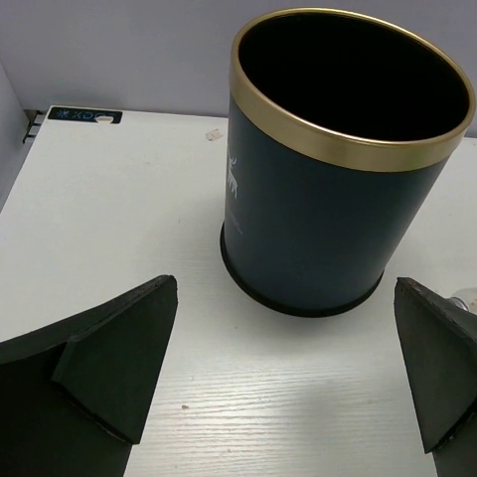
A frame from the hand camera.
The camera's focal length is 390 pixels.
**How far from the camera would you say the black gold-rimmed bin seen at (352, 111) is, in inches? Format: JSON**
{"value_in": 18.7}

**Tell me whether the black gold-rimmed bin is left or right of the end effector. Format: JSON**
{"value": "right"}

